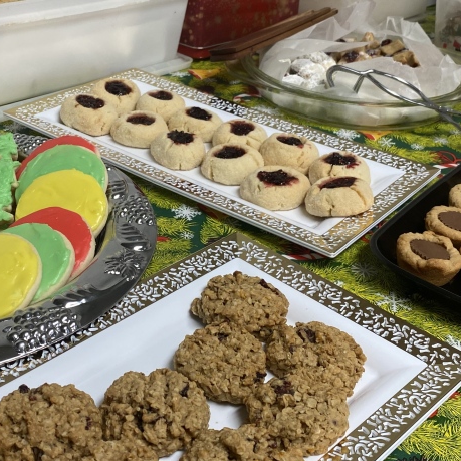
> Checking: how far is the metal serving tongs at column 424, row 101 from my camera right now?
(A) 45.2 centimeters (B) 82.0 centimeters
B
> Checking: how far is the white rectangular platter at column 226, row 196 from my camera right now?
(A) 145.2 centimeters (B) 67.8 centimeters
B
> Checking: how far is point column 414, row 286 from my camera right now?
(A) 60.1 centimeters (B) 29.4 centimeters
A
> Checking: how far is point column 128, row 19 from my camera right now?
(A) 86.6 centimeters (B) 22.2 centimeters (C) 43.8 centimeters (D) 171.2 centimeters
A
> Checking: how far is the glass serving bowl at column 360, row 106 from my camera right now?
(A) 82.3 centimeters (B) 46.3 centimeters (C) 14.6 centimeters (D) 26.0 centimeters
A
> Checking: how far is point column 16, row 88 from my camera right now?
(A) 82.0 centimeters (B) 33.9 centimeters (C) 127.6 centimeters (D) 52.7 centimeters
A
